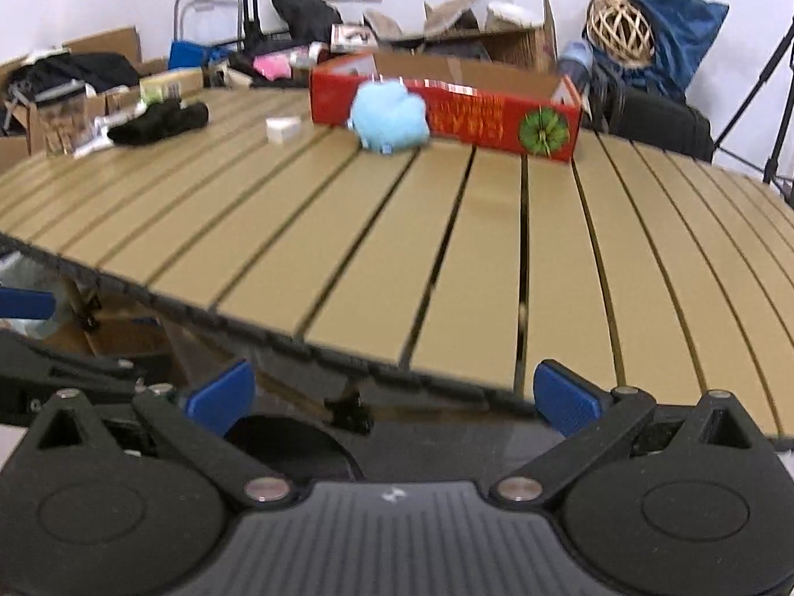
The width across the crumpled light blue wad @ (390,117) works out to 3.5 inches.
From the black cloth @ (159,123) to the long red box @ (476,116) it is 15.8 inches.
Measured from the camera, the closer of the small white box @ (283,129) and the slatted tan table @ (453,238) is the slatted tan table.
